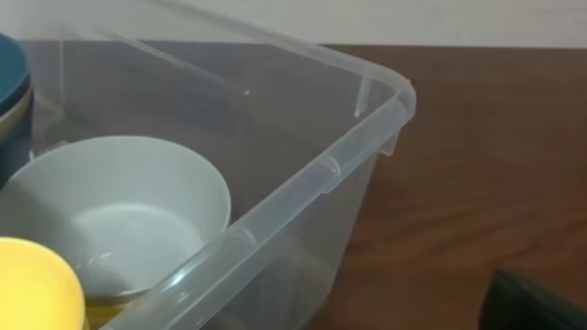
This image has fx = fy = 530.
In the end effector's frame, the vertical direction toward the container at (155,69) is down.
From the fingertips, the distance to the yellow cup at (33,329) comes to 97 millimetres.
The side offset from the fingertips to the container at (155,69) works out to 47 millimetres to the left.
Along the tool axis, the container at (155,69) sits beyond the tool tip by 268 millimetres.
